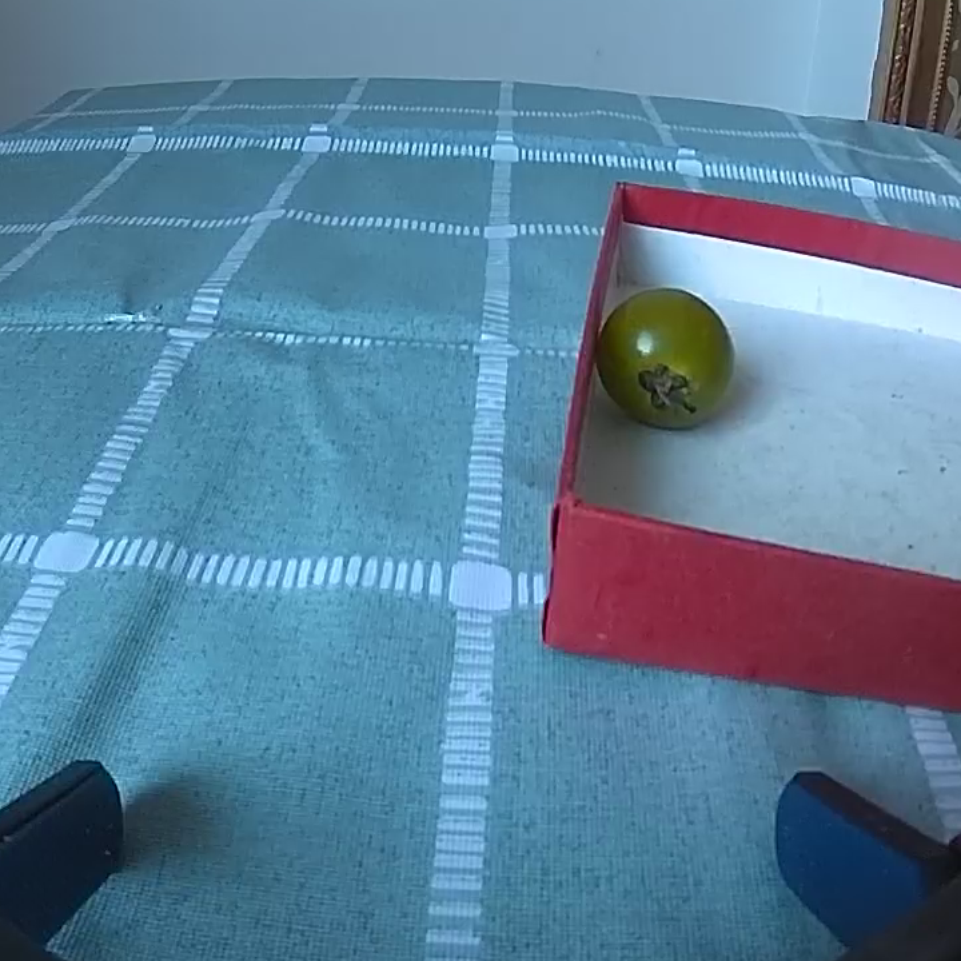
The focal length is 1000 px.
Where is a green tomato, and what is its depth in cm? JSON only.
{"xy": [661, 345], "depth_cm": 23.1}
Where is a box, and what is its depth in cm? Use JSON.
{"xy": [920, 387], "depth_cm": 27.6}
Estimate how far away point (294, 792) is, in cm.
16.0
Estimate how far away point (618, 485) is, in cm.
22.7
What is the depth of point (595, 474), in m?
0.228
